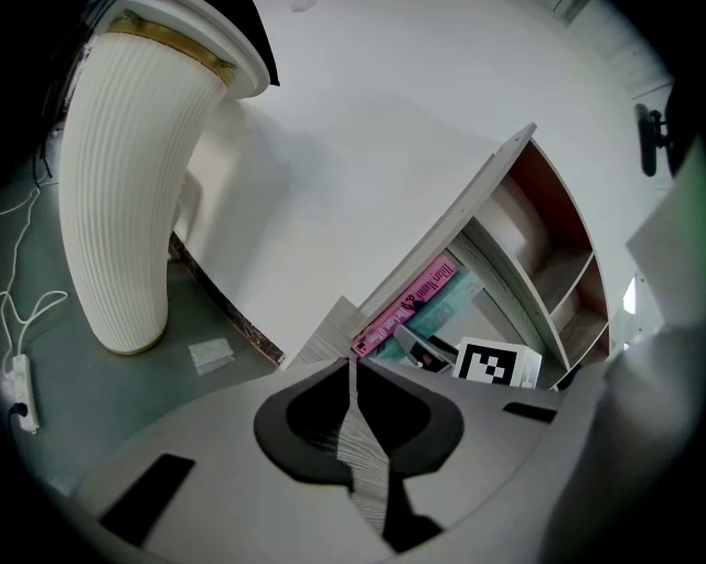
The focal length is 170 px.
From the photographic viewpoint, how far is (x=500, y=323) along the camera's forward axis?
385 mm

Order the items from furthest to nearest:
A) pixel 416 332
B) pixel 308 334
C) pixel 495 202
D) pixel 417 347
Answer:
pixel 308 334 > pixel 495 202 > pixel 416 332 > pixel 417 347

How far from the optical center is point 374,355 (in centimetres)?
30.0

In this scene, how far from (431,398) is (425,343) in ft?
0.55

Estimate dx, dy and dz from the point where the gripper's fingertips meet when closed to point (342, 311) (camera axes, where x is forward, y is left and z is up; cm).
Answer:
(29.5, 3.0, -2.6)

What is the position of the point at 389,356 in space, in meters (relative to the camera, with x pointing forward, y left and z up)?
(0.275, -0.068, -0.137)

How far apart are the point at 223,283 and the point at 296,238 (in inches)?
15.38

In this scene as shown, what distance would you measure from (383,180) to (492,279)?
37.2cm

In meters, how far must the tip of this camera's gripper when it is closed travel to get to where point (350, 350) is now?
0.22

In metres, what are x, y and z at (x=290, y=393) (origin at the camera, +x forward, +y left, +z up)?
(0.060, 0.026, -0.049)

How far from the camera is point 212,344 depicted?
48.6cm

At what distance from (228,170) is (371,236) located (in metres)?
0.55

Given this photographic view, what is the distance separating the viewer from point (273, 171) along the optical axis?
41.6 cm

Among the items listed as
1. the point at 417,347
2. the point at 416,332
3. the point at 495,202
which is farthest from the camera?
the point at 495,202

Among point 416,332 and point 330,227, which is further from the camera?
point 330,227

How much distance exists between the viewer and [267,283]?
51.3cm

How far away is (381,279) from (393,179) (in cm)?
25.3

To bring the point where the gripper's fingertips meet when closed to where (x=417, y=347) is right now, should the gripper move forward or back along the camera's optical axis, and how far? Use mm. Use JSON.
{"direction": "forward", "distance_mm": 97}

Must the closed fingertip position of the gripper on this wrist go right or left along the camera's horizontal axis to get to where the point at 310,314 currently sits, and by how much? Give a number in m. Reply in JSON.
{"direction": "left", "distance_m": 0.135}

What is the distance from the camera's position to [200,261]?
0.58 m

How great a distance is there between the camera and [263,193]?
440 millimetres

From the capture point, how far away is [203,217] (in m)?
0.52

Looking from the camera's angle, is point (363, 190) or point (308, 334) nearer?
point (363, 190)

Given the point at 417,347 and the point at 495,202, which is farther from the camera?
the point at 495,202

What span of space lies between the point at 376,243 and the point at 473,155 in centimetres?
33.9

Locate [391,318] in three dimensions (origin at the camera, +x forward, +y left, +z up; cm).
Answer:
(28.4, -7.0, -7.0)

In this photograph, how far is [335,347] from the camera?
297mm
